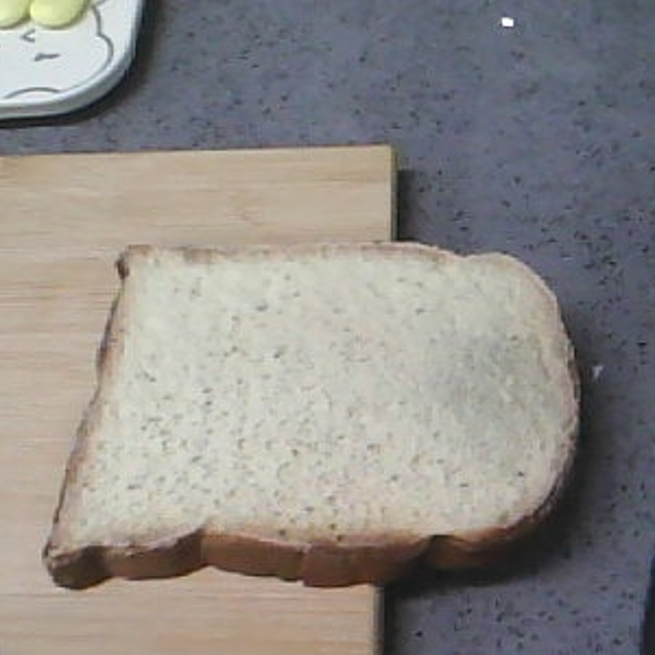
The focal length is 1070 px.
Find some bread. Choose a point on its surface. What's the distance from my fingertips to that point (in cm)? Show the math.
Where the fingertips would meet: pixel (335, 636), depth: about 11.7 cm
Bread: pixel (317, 411), depth: about 29.8 cm
Ahead = object depth - fingertip depth = 29.8 - 11.7 = 18.1 cm
Right of the fingertips: about 0.0 cm
Down from the fingertips: about -1.3 cm
Straight-line distance = sqrt(ahead^2 + right^2 + down^2) = sqrt(18.1^2 + 0.0^2 + (-1.3)^2) = 18.1 cm
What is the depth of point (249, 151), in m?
0.392
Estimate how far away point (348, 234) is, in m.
0.363
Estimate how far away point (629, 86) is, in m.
0.417
